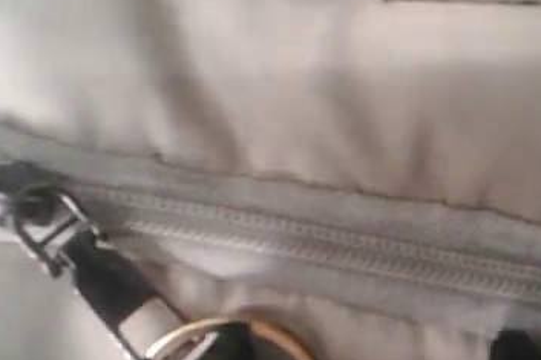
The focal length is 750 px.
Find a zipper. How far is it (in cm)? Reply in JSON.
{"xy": [318, 232], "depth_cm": 11.0}
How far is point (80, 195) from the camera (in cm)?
11.0
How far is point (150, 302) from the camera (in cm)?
11.4
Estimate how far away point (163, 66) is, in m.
0.112
